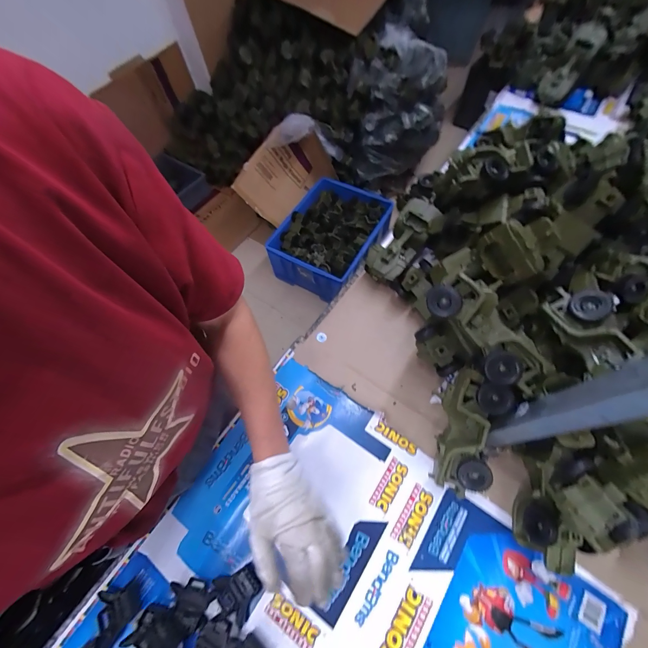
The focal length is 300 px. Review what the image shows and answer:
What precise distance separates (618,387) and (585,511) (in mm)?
204

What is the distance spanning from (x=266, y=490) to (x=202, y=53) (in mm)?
2067

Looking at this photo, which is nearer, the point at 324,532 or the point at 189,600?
the point at 324,532

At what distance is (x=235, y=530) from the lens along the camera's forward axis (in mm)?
475

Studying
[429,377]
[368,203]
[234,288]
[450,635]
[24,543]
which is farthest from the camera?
[368,203]

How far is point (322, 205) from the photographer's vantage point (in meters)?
1.490

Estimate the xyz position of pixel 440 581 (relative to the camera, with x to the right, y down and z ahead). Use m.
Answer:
(0.167, 0.367, 0.435)

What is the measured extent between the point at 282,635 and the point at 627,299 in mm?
726

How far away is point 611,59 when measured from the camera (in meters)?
0.876

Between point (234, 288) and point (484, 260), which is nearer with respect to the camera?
point (234, 288)

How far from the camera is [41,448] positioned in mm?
177

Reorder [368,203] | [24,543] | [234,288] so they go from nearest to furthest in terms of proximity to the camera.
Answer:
[24,543] → [234,288] → [368,203]

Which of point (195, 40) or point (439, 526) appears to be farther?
point (195, 40)

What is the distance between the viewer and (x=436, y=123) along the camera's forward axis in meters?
1.528

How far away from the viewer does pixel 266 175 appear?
4.524ft

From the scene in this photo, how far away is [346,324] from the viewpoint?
0.633 m

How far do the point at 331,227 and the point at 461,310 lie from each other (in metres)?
1.116

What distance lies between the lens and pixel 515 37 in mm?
1585

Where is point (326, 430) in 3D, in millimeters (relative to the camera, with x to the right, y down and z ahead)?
(4, 187, 535)

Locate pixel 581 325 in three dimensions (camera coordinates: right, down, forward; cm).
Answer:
(33.2, 0.2, 39.2)

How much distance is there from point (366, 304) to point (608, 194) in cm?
40.3

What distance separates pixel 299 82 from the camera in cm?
147.8

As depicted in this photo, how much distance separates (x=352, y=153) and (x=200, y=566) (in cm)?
160.3
